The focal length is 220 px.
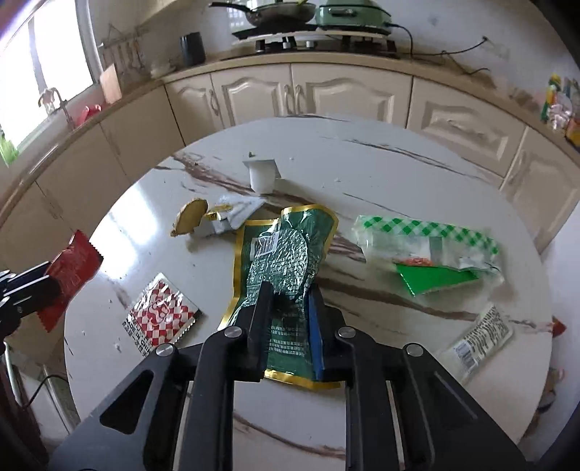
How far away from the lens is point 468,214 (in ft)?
0.619

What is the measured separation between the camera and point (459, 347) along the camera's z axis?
0.357ft

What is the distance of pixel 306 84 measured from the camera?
0.667m

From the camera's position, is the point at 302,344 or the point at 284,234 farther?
the point at 284,234

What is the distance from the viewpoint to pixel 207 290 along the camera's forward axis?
6.60 inches

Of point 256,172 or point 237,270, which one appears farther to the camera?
point 256,172

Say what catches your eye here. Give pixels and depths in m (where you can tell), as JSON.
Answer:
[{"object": "white printed tube-like packet", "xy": [482, 333]}, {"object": "round white marble-look table", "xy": [417, 174], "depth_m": 0.237}, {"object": "tan biscuit", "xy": [190, 216], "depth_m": 0.197}, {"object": "small white plastic cup", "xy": [263, 176], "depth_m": 0.218}, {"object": "red-and-white checkered sachet", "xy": [160, 315], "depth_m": 0.153}, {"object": "yellow label", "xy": [212, 215], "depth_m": 0.199}]

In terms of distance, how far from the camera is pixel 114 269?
18.9 centimetres

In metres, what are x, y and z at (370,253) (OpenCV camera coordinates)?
(0.062, 0.015, 0.159)

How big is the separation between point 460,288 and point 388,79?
26.01 inches

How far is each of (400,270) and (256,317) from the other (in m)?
0.112

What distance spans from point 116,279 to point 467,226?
372 millimetres

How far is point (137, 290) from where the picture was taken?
0.562 ft

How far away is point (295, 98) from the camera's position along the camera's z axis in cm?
72.9

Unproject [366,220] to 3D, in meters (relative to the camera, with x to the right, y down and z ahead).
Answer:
(0.065, -0.010, 0.177)

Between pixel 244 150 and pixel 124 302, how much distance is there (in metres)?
0.247

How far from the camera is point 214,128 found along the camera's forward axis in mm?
1050

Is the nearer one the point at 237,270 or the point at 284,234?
the point at 284,234
